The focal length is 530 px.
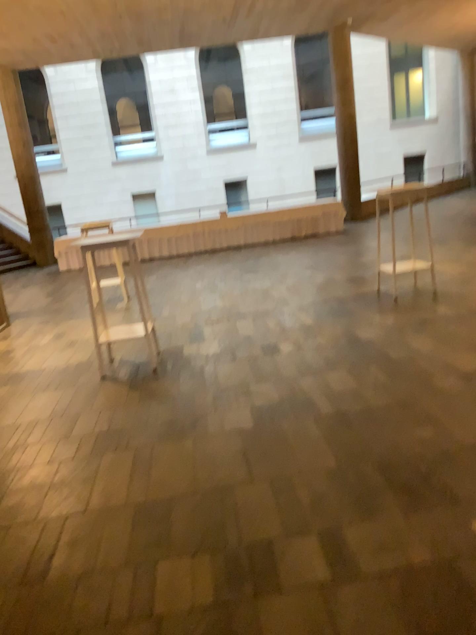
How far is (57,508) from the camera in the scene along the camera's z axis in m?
2.71

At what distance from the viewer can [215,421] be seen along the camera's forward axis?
3.48m

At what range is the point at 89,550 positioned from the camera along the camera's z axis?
2.36 m

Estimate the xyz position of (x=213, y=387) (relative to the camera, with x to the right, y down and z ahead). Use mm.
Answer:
(-184, 592, 4078)

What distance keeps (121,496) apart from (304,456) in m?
1.01

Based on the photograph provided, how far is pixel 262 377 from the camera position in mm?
4129

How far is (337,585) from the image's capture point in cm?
198

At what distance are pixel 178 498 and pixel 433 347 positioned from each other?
101 inches

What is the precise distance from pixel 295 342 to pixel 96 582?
3.02m

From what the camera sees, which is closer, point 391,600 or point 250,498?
point 391,600

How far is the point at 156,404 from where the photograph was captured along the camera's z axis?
390cm

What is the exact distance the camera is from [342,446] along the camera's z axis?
9.69 ft

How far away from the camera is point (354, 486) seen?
2576 mm

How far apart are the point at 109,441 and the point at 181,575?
140 centimetres

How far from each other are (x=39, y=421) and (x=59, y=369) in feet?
3.84

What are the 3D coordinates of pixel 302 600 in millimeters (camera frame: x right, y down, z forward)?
(242, 1067, 1938)

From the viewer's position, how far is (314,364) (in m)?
4.24

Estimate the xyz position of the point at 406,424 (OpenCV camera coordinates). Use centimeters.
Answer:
(100, 67, 311)

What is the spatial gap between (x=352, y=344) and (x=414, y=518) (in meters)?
2.38
